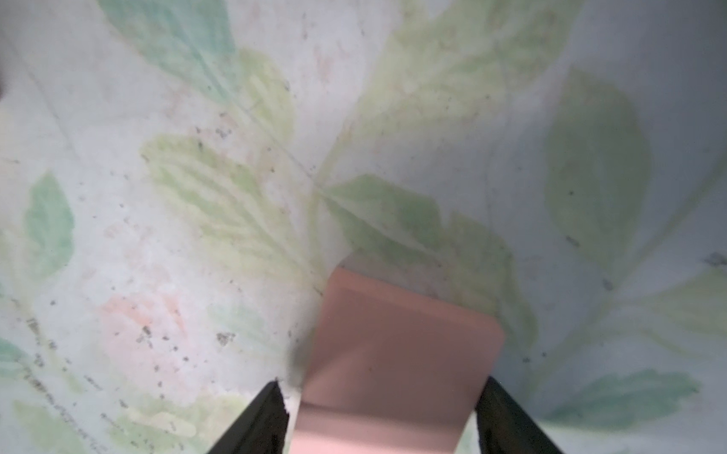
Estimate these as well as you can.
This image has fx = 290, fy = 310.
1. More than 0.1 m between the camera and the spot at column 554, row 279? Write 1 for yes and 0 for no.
0
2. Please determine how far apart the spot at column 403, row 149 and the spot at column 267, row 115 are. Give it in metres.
The estimated distance from the spot at column 267, row 115 to the spot at column 403, row 149 is 0.04 m.
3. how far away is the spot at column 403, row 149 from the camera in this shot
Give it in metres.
The spot at column 403, row 149 is at a depth of 0.08 m.
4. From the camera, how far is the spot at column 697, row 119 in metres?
The distance from the camera to the spot at column 697, row 119 comes out to 0.07 m.
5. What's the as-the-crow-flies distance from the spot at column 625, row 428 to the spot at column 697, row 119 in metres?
distance from the spot at column 625, row 428 to the spot at column 697, row 119 is roughly 0.09 m
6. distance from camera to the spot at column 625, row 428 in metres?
From where the picture was taken, the spot at column 625, row 428 is about 0.09 m away.
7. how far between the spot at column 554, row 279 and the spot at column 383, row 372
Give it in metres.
The vector from the spot at column 554, row 279 to the spot at column 383, row 372 has a length of 0.06 m.
